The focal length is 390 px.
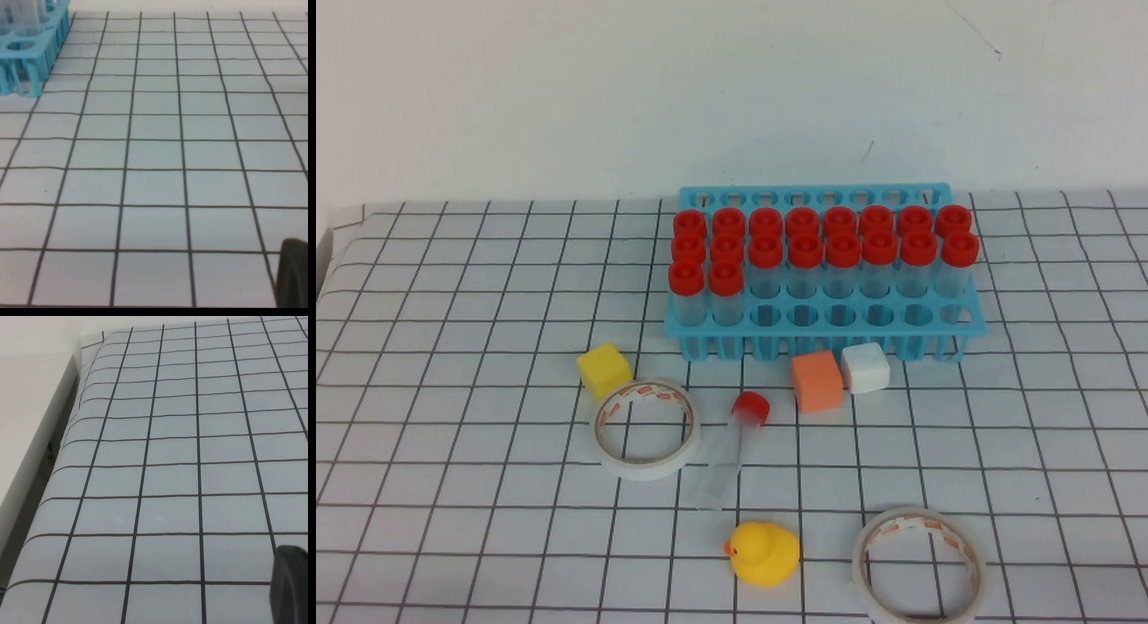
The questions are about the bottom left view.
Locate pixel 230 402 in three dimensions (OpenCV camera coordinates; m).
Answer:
(0.083, -0.074, 0.427)

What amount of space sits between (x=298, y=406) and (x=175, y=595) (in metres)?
0.251

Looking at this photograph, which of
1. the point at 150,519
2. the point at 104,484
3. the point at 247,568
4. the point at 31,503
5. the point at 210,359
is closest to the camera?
the point at 247,568

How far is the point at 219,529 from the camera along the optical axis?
28.5 cm

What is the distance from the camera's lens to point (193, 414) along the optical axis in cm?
41.6

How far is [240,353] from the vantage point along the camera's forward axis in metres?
0.520

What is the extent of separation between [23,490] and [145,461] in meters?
0.156

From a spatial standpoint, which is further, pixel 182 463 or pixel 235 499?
pixel 182 463

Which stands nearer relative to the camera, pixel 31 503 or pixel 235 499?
pixel 235 499

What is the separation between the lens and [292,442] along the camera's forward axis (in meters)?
0.356

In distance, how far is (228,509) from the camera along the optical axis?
0.299m

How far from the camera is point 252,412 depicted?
405 millimetres

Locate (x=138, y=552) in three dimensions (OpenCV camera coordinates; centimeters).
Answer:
(-1.1, 5.8, 27.7)

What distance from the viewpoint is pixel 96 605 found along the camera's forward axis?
24.7 cm

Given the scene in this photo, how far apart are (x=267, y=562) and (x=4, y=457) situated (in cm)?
32.1

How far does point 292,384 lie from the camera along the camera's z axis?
17.19 inches

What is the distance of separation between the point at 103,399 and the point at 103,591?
265mm

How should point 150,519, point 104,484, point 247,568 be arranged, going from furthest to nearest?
point 104,484, point 150,519, point 247,568

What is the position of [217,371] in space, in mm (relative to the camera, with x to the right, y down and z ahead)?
(79, -123, 489)

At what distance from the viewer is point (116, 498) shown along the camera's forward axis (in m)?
0.324

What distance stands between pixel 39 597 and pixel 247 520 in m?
0.155

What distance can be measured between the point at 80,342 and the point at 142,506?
44.2cm

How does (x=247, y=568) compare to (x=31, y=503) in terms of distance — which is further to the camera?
(x=31, y=503)
